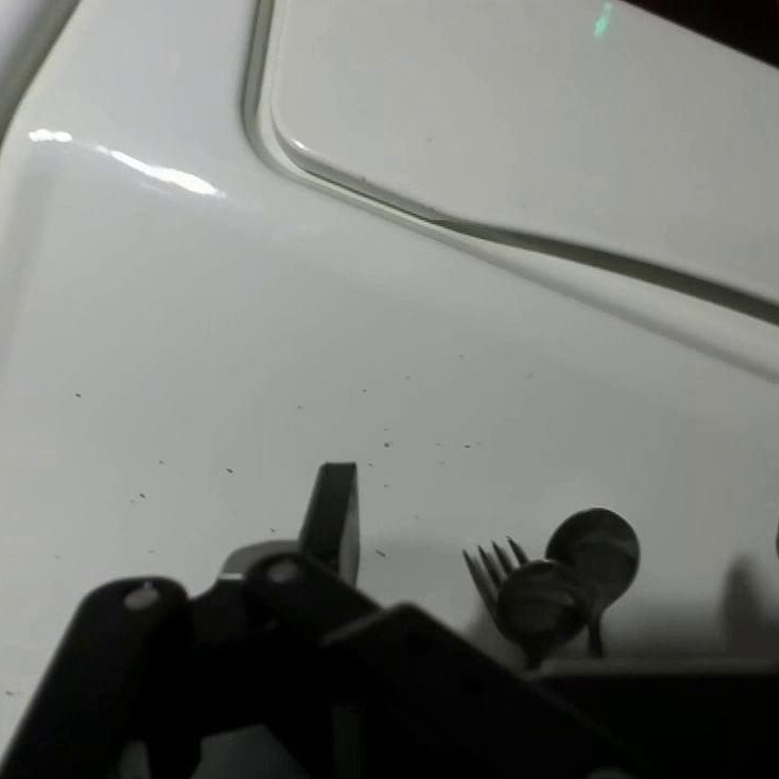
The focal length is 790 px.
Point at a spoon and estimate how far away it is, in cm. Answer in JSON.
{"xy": [541, 596], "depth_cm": 32.7}
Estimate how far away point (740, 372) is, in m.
0.32
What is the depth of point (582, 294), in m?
0.33
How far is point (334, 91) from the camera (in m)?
0.33
